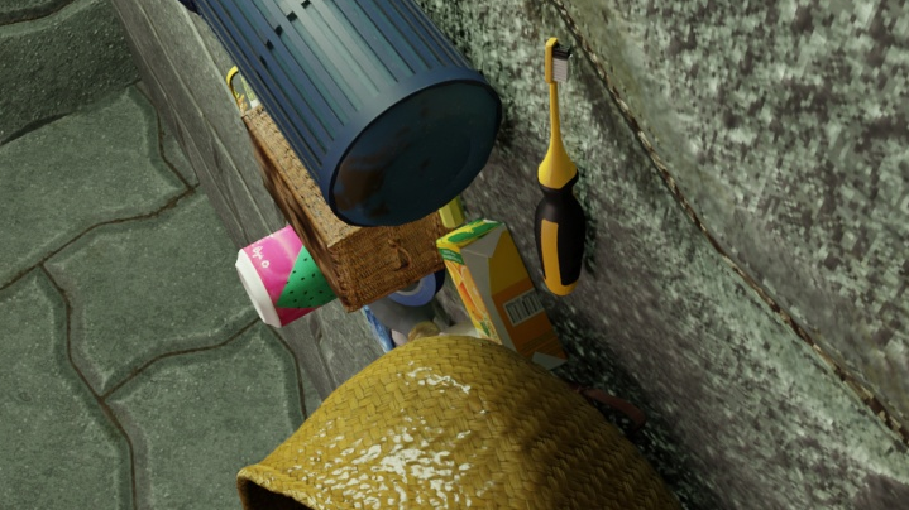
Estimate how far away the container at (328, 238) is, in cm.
102.5
